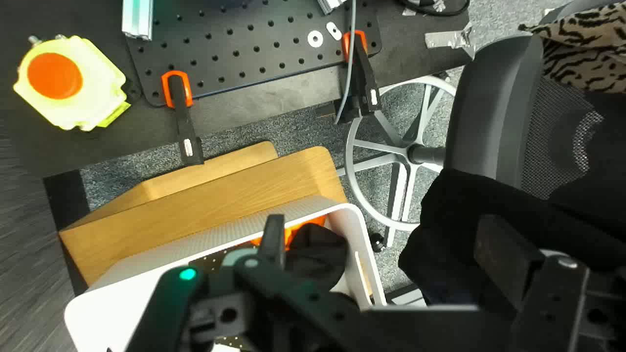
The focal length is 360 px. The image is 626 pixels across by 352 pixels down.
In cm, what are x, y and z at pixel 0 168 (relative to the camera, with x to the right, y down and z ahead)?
(-64.1, -1.9, 73.4)

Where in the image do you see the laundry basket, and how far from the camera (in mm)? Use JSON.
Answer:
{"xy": [122, 308], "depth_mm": 533}

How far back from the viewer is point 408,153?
1176mm

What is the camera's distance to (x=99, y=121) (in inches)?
14.60

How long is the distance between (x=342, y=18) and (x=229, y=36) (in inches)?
5.71

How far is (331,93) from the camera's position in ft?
1.580

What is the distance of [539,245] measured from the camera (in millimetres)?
365

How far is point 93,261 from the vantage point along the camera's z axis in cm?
56.7

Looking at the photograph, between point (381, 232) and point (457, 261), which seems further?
point (381, 232)

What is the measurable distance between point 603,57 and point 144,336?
46.0cm

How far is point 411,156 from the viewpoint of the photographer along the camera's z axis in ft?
3.840

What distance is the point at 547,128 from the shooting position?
464 millimetres

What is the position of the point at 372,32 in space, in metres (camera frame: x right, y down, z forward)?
(0.076, -0.193, 0.475)

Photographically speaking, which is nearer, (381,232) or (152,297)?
(152,297)

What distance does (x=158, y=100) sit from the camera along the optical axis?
0.416 m

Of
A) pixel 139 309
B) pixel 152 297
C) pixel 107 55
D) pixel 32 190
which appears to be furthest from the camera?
pixel 32 190

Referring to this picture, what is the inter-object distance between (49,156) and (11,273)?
17.92 inches

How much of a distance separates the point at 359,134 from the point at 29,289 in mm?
1022
